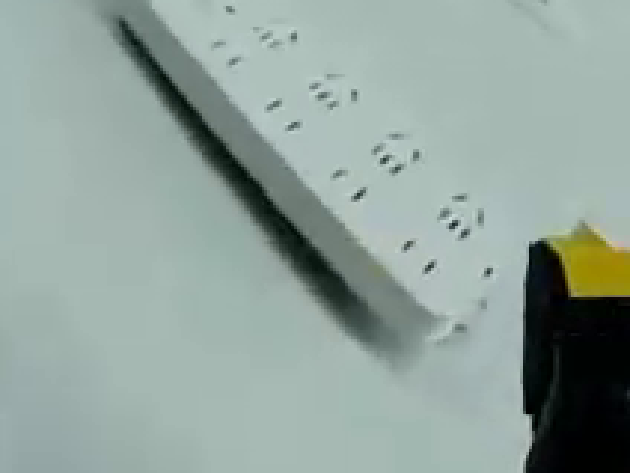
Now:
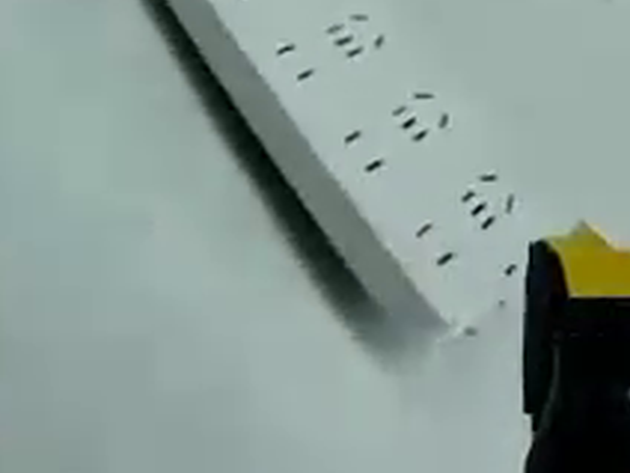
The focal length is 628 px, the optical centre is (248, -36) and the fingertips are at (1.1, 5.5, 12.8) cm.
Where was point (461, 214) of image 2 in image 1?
[439, 230]
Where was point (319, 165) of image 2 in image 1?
[311, 198]
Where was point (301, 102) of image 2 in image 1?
[291, 148]
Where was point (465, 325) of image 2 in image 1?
[454, 323]
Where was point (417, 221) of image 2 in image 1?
[401, 238]
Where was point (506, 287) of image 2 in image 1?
[488, 288]
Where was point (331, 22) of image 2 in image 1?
[311, 81]
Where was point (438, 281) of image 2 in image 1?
[425, 286]
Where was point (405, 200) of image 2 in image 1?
[389, 222]
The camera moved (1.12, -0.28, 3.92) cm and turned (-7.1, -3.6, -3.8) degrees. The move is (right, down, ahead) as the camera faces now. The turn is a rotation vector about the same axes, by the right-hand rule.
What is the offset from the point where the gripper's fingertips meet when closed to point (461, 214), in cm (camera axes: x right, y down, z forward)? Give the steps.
Match in image 1: (439, 230)
Lens distortion: too large to triangulate
Depth by eye: about 20.0 cm
Right of the camera: about 7.5 cm
Down from the camera: about 8.8 cm
Offset = (right, down, depth) - fingertips = (7.5, 8.8, 20.0) - (1.1, 5.5, 12.8) = (6.4, 3.3, 7.2) cm
Is that point where the fingertips would close? no
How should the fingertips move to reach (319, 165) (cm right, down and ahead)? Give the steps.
Match in image 1: (311, 198)
Lens distortion: too large to triangulate
Depth by eye: about 20.4 cm
Right of the camera: about 2.4 cm
Down from the camera: about 6.8 cm
Offset = (right, down, depth) - fingertips = (2.4, 6.8, 20.4) - (1.1, 5.5, 12.8) = (1.3, 1.3, 7.6) cm
Is that point where the fingertips would close? no
